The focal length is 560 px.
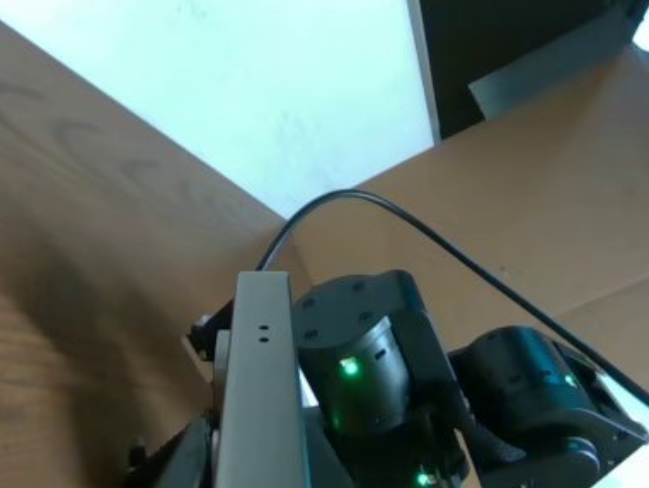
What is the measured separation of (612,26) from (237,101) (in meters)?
0.81

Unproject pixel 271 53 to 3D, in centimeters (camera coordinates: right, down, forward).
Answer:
(-6.9, -24.0, 70.0)

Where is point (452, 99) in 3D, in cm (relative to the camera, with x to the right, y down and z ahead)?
(25.7, -29.5, 117.0)

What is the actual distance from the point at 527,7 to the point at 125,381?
3.049ft

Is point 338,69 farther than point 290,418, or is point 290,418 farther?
point 338,69

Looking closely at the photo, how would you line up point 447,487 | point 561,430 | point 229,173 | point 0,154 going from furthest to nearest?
point 229,173 → point 0,154 → point 447,487 → point 561,430

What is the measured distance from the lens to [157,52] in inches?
23.96

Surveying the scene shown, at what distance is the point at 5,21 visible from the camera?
484mm

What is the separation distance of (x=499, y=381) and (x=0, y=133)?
1.274 ft

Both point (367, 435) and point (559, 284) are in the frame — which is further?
point (559, 284)

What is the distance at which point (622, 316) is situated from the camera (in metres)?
1.03

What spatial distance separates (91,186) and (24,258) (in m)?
0.15

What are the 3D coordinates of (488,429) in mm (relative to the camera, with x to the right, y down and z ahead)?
(80, 92, 281)

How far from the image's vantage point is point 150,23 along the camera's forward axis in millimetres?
566

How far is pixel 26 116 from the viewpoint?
1.466ft

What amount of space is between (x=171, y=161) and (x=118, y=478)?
1.547 feet

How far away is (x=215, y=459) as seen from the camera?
76 mm

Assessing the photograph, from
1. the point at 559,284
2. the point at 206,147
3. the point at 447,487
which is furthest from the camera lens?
the point at 559,284

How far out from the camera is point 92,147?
1.761 feet

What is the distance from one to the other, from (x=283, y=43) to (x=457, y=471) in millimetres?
558

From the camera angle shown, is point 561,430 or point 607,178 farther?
point 607,178

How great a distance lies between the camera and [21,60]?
48.0 cm

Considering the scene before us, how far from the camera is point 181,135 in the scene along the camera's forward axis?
78.5cm
